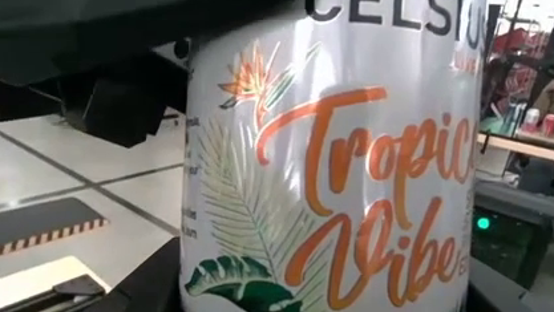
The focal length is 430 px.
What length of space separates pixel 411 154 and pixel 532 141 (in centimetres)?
272.2

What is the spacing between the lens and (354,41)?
0.226 feet

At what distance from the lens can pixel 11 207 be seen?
8.595 feet

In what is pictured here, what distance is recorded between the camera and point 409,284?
6.8cm

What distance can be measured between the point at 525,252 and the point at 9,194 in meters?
3.121

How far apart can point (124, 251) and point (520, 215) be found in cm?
211.7

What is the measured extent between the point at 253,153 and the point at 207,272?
0.022m

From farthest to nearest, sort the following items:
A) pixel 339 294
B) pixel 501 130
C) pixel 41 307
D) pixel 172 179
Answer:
1. pixel 172 179
2. pixel 501 130
3. pixel 41 307
4. pixel 339 294

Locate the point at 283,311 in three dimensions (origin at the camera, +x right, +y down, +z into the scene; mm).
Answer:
(1, 25, 67)

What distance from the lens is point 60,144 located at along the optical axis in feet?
12.670

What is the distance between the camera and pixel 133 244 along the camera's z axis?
239.6cm

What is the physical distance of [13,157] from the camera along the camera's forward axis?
3.401m

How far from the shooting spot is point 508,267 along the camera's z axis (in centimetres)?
221.6

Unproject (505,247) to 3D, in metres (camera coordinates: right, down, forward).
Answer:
(1.195, 0.481, 2.226)

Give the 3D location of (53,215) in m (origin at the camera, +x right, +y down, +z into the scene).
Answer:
(-1.395, 0.374, 2.616)

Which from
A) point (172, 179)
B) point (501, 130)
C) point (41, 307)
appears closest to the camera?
point (41, 307)

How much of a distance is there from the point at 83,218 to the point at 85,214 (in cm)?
6.4

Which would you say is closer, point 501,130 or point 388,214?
point 388,214

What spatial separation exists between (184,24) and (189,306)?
5.0cm

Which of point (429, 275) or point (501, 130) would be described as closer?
point (429, 275)

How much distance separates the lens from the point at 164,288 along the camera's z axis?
76 millimetres

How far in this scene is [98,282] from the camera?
0.719 metres

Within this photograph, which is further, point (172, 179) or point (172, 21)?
point (172, 179)
